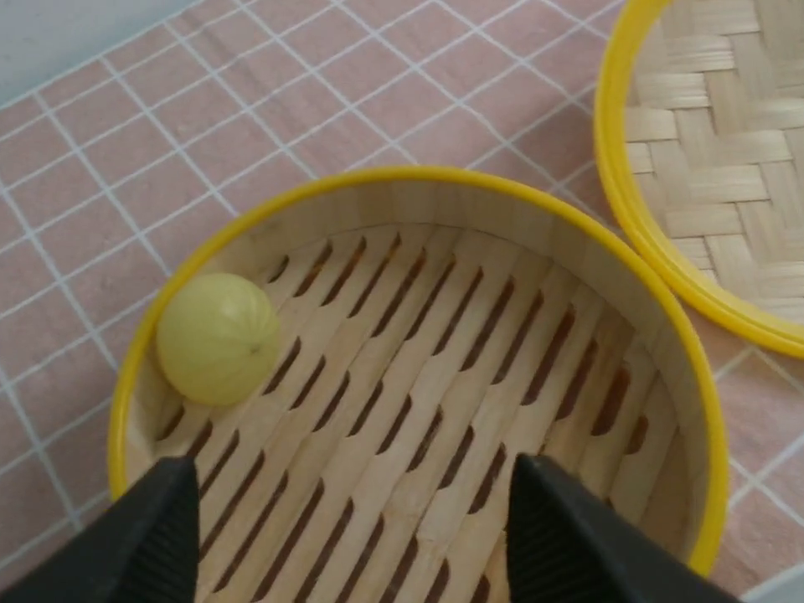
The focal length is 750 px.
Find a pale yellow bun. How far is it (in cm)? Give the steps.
Position in the image: (218, 338)
Edges: (172, 386), (264, 293)
Apparent size = sqrt((264 - 172)**2 + (386 - 293)**2) = 131 px
Physical size ~ 5.4 cm
Depth = focal length * physical size / apparent size = 750 * 5.4 / 131 = 30.9 cm
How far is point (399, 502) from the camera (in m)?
0.30
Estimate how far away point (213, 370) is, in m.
0.30
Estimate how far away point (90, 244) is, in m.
0.41
